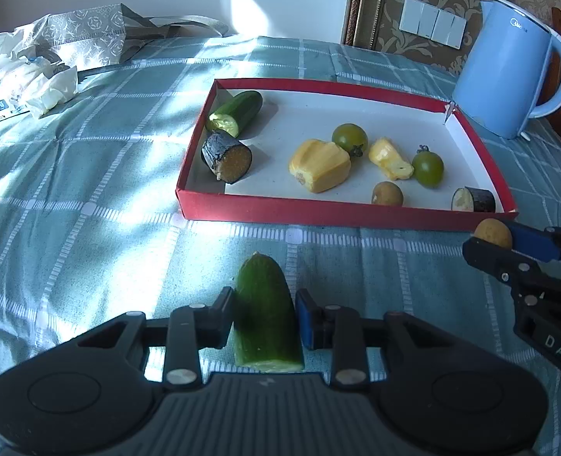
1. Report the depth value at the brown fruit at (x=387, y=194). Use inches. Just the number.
9
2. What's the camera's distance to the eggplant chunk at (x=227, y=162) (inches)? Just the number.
9
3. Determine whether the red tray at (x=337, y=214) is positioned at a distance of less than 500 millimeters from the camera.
yes
